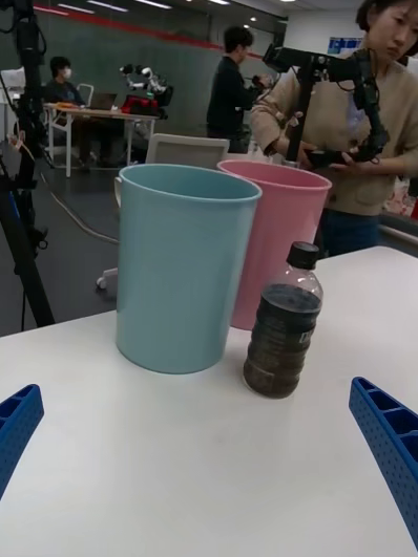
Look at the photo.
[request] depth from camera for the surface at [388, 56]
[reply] Around 112.4 cm
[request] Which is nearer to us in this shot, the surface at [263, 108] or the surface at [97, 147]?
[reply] The surface at [263, 108]
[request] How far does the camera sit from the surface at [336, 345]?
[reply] Around 58.9 cm
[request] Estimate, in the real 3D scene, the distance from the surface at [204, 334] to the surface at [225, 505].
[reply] Around 17.5 cm
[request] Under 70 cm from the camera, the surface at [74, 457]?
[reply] Yep
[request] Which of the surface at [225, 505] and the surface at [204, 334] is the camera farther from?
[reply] The surface at [204, 334]
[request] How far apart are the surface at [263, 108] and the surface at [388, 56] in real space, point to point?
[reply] Around 36.5 cm
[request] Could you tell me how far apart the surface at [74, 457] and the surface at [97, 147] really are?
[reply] Around 468.5 cm
